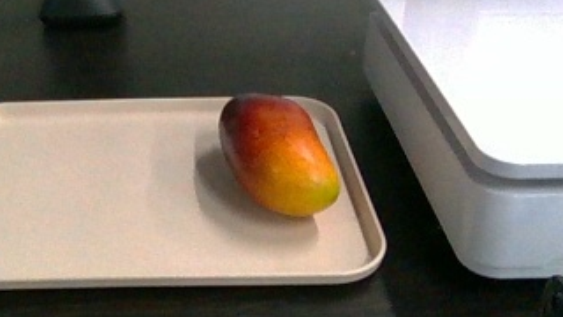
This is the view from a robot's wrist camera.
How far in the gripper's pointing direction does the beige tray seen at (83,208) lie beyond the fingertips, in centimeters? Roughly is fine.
32 centimeters from the fingertips.
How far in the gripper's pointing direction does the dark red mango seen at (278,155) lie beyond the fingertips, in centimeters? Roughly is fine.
30 centimeters from the fingertips.
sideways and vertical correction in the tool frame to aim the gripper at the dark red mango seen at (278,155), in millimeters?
The gripper should go 48 millimeters right and 161 millimeters down.
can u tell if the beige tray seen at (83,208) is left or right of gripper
Confirmed: left.
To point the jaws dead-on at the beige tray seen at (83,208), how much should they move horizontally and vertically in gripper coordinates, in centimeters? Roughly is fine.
The alignment correction needed for the beige tray seen at (83,208) in gripper coordinates is 8 centimeters left and 21 centimeters down.
